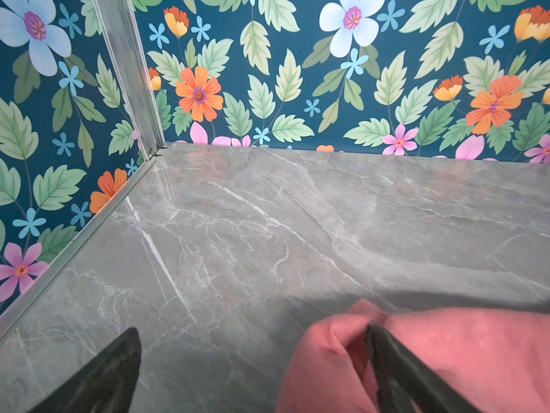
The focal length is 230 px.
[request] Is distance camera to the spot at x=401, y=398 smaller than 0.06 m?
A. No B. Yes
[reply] A
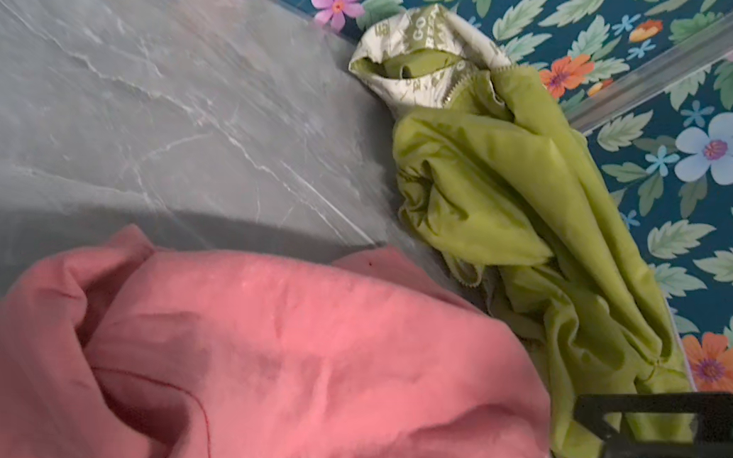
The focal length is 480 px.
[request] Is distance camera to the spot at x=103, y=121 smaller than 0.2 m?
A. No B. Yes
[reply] A
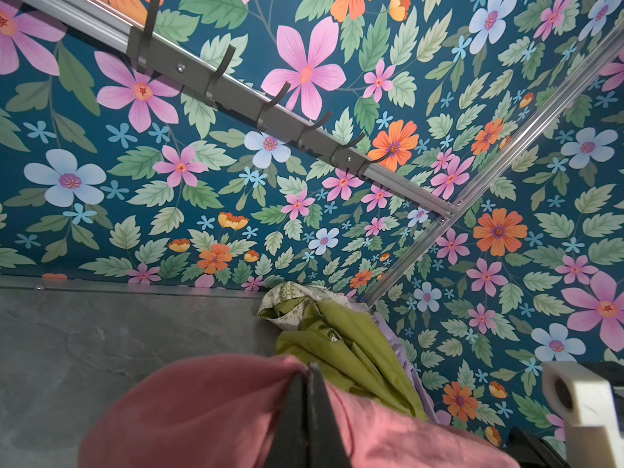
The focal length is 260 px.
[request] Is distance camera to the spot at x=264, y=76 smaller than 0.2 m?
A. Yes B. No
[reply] B
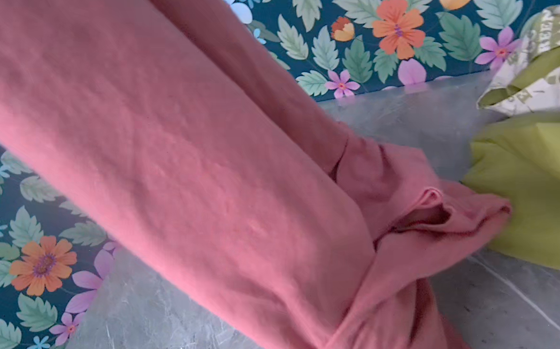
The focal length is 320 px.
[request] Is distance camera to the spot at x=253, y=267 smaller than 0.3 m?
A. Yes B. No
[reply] A
